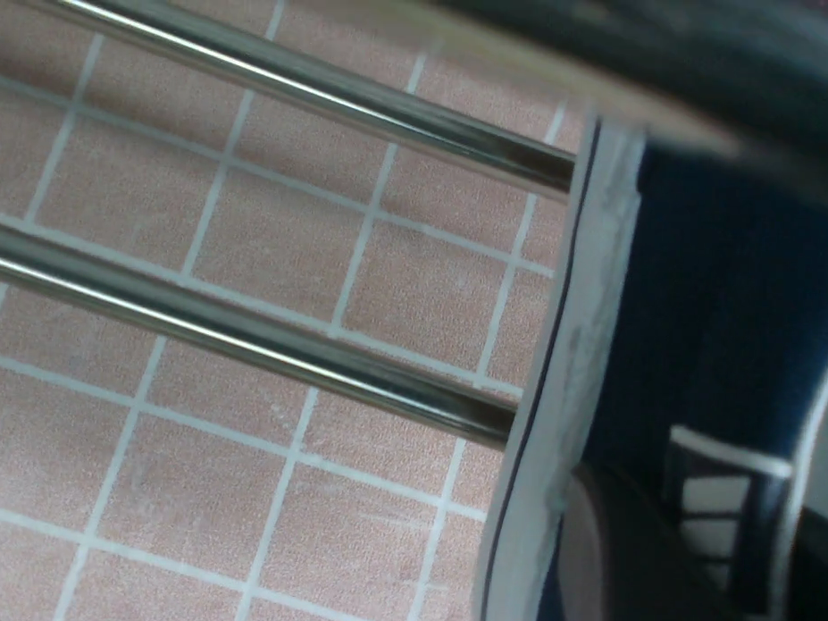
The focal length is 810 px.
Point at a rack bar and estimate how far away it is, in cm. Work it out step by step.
Pixel: (154, 25)
Edges: (292, 102), (308, 57)
Size in pixels = √((308 − 292)² + (102 − 57)²) = 48 px
Actual size ≈ 1.5 cm
Depth = focal length × actual size ÷ size in pixels = 810 × 1.5 ÷ 48 = 25.3 cm
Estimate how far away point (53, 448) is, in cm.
23.3
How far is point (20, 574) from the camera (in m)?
0.23
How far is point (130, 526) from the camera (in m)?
0.23
